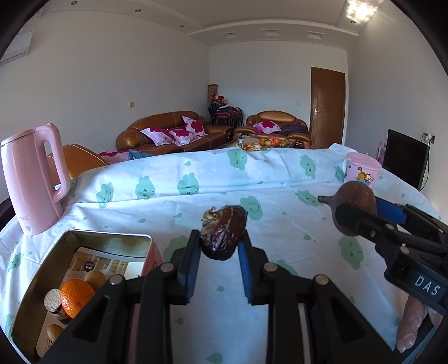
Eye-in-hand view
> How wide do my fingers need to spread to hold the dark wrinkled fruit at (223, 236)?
approx. 0.027 m
